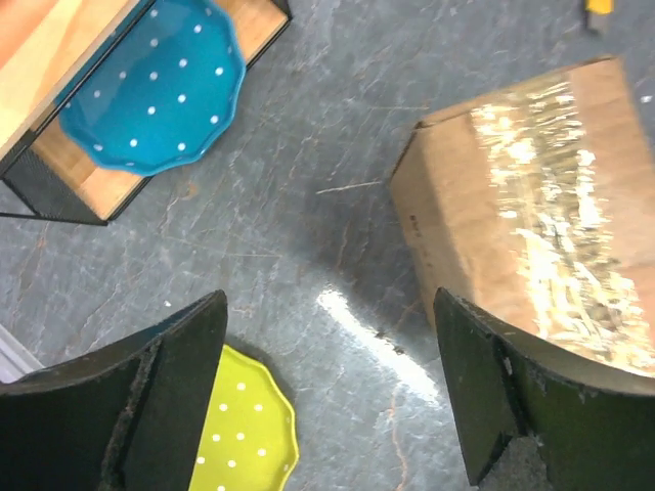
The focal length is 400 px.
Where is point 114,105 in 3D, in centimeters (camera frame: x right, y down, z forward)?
(-22.4, -14.4, 40.6)

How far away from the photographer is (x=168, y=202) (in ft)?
1.413

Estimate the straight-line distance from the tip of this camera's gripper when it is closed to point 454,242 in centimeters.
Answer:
8.0

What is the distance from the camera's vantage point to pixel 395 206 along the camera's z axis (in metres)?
0.408

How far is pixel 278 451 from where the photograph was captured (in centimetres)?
41.8

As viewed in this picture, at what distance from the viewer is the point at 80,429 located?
64mm

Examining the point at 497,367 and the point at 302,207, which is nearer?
the point at 497,367

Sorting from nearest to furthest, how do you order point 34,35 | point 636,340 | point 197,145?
point 636,340 < point 34,35 < point 197,145

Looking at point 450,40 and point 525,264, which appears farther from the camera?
point 450,40

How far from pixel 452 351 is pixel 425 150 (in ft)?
0.347

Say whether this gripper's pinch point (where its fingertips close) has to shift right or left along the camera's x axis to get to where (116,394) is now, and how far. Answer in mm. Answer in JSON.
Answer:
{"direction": "left", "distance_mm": 39}

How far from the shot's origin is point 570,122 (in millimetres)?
191

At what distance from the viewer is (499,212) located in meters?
0.193

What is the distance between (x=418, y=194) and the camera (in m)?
0.244

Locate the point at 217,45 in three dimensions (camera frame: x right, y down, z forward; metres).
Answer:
(-0.116, -0.201, 0.398)

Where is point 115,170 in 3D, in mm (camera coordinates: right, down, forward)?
(-230, -81, 419)

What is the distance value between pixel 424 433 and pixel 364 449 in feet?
0.212

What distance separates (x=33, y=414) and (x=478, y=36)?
0.465 metres

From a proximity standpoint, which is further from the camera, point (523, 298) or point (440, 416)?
point (440, 416)

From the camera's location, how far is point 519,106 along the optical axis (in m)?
0.191

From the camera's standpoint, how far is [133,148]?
1.331 feet

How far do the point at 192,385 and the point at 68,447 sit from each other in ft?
0.173

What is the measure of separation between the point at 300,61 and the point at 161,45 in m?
0.141

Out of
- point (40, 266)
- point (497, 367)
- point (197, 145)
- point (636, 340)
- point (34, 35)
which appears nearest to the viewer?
point (497, 367)

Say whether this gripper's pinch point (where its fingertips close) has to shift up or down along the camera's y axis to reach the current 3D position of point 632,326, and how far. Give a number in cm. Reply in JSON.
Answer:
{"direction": "down", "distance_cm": 2.0}

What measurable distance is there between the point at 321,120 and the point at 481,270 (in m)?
0.278

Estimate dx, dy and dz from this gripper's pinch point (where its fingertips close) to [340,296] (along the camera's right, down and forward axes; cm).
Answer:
(0.9, 3.3, 27.1)
